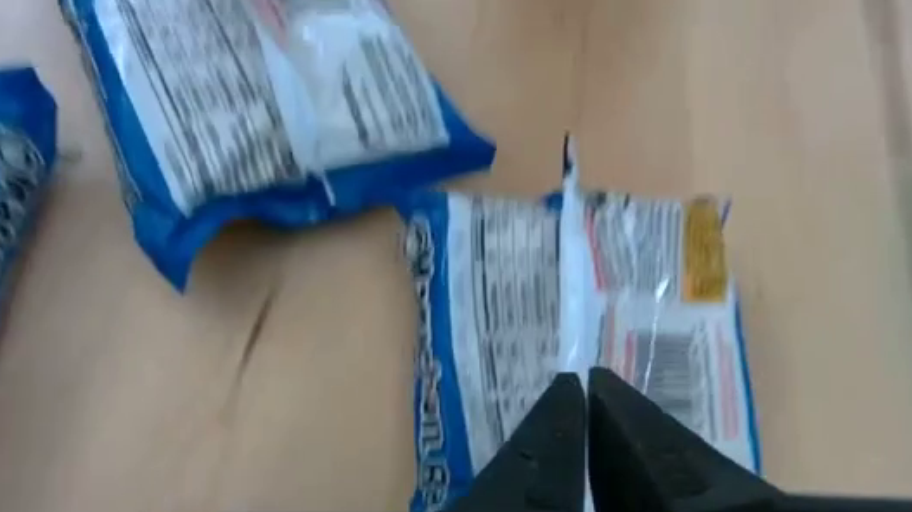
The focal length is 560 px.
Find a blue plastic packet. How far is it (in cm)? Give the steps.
Position in the image: (284, 118)
Edge pixels: (114, 146), (402, 31)
Size in the image = sqrt((402 - 114)^2 + (146 - 31)^2) = 310 px
Physical size ≈ 9.2 cm
Depth = focal length * physical size / size in the image = 560 * 9.2 / 310 = 16.6 cm
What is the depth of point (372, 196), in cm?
18.3
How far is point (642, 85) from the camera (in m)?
0.232
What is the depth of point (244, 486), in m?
0.154
